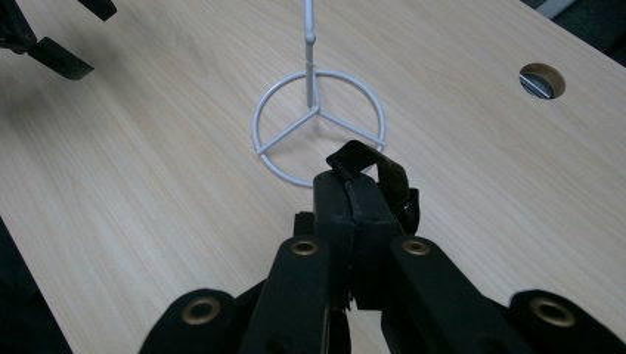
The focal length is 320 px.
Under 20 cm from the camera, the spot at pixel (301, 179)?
No
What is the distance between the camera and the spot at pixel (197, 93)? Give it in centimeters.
I'd estimate 34.9 cm.
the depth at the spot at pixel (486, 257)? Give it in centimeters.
28.3 cm, roughly.
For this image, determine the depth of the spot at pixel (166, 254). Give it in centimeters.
Roughly 28.6 cm from the viewpoint.
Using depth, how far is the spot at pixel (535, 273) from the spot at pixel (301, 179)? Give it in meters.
Best guess: 0.223 m.
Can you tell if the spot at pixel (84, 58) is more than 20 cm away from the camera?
Yes
